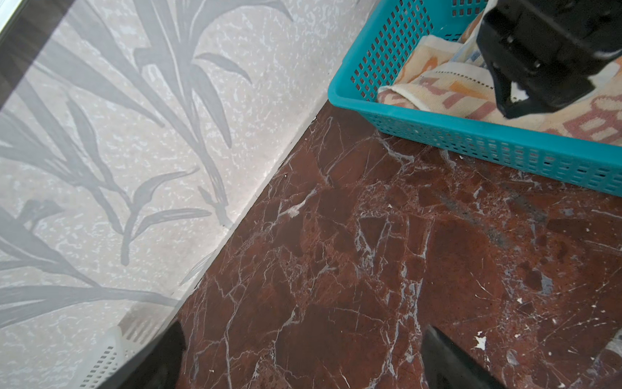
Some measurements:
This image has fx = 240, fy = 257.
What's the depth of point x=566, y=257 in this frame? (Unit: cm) about 23.3 centimetres
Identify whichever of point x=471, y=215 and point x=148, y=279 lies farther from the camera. point x=148, y=279
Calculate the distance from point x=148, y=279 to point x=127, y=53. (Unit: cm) about 37.6 centimetres
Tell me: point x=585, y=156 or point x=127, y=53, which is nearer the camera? point x=585, y=156
